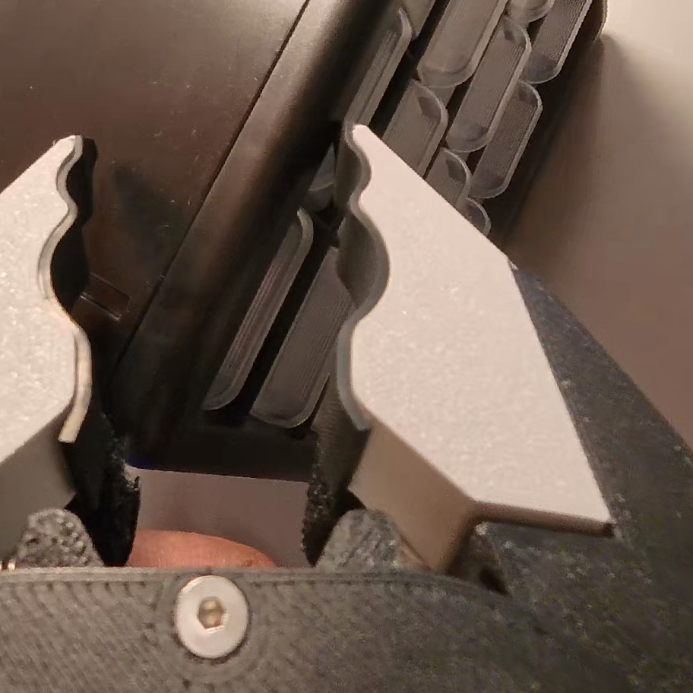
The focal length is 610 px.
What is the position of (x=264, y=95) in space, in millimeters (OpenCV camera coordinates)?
(-18, -57, 129)

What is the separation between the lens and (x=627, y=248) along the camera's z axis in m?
0.31

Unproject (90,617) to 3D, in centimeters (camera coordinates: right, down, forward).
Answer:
(-2.2, 2.1, 5.4)

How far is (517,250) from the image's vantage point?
32.7cm

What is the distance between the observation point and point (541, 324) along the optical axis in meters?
0.09

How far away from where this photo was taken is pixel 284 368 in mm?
188

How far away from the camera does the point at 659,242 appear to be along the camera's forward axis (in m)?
0.31

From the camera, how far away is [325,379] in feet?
0.70

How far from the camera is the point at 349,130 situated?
0.13 m

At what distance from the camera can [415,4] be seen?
0.17 meters

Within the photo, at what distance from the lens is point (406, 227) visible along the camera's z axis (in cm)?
10.4
